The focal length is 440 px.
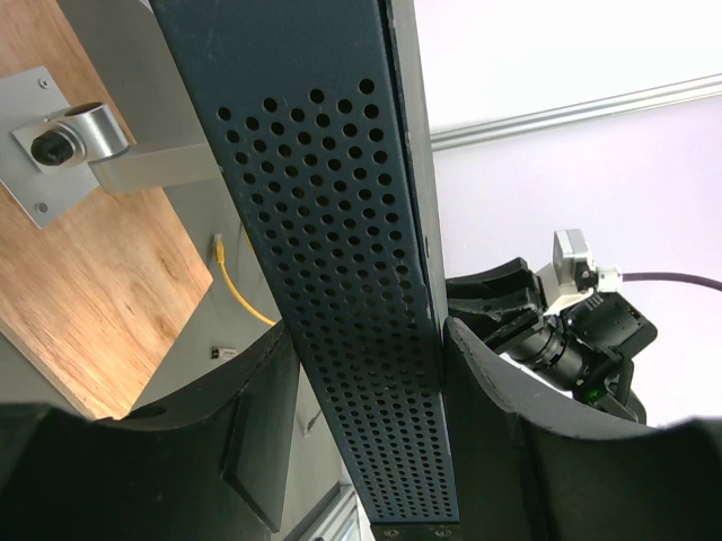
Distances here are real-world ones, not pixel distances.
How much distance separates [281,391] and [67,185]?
35.5 centimetres

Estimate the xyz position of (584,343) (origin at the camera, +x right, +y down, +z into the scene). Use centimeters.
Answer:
(22.5, 7.4, 45.1)

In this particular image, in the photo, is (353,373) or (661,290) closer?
(353,373)

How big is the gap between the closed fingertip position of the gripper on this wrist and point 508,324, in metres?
0.29

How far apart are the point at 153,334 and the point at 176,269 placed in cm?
7.9

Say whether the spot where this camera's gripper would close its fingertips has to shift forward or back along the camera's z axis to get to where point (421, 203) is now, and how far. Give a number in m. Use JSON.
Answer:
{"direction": "back", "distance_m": 0.041}

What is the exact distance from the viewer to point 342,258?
0.11m

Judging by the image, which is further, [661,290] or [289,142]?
[661,290]

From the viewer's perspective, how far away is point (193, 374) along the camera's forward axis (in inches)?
19.87

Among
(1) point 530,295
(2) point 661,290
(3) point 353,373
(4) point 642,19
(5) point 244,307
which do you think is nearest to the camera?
(3) point 353,373

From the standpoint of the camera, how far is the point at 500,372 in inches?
3.77

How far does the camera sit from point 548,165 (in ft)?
3.09

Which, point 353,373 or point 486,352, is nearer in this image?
point 486,352

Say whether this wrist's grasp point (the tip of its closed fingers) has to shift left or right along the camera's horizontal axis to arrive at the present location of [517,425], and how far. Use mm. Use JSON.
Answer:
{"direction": "right", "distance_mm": 22}

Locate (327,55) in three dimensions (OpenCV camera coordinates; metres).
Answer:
(-0.007, -0.041, 0.083)

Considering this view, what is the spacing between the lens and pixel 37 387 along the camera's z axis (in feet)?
1.08

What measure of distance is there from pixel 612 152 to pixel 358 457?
969mm

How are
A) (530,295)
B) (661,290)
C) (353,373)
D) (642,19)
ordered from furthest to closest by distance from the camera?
(661,290) > (642,19) > (530,295) > (353,373)

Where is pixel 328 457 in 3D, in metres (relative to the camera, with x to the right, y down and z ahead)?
(-0.075, 0.366, 0.864)

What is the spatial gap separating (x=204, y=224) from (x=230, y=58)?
512 mm

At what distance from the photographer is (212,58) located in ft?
0.28

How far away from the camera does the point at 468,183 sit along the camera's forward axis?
3.191 ft

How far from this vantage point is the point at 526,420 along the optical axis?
0.219 feet

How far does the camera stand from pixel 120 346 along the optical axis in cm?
39.6

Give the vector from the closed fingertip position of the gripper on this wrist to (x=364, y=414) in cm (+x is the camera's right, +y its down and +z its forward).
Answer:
(-0.2, 3.0, 0.2)

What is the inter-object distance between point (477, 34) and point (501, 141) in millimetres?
228

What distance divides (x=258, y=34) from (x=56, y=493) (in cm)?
7.7
